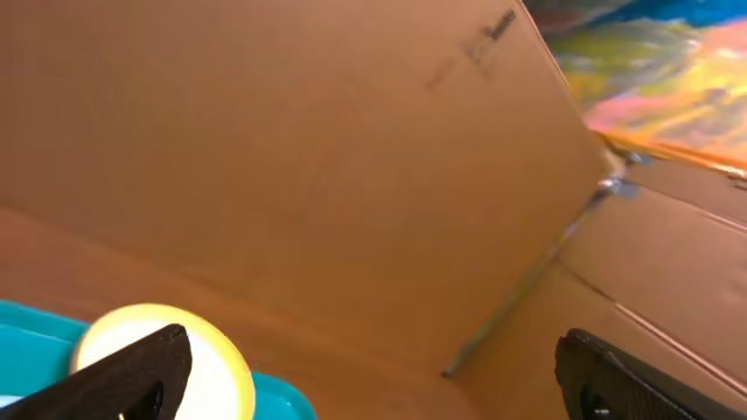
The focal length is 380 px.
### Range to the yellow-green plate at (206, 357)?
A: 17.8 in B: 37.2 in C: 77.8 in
A

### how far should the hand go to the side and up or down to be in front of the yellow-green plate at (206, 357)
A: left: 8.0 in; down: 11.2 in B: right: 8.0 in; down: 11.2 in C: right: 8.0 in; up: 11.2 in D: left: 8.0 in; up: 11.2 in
A

